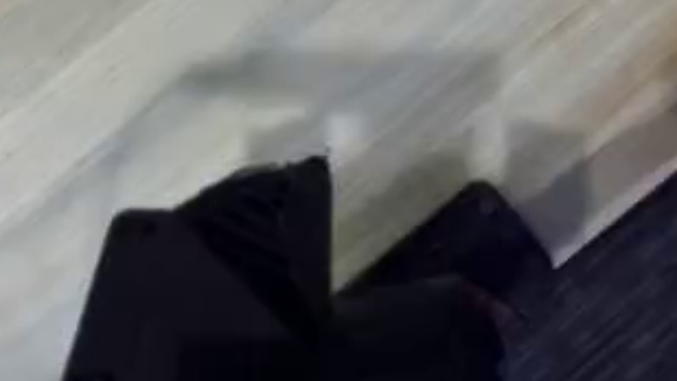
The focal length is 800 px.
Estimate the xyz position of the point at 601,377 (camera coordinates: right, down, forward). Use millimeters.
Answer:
(429, 303, 1339)

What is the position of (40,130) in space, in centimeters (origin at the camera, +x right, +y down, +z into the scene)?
(-16.7, -3.4, 44.4)

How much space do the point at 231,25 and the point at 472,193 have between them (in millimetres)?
167

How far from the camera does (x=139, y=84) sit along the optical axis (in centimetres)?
44.4

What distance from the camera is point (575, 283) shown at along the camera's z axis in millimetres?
1313

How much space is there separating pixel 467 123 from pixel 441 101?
0.78 inches

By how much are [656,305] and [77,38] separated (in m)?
1.143

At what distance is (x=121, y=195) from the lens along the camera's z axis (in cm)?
45.1

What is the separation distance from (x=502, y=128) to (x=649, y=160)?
8.9cm

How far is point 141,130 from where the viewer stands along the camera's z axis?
0.447 metres

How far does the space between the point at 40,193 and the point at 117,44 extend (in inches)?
3.70

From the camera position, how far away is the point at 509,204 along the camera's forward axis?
0.462m

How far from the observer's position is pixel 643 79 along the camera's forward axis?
461 millimetres

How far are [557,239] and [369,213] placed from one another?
111mm

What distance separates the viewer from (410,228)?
1.519ft

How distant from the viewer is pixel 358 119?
0.454 m

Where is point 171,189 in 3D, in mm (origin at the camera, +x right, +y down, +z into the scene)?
(-94, -1, 452)

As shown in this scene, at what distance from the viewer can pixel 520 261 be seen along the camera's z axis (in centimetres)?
45.8
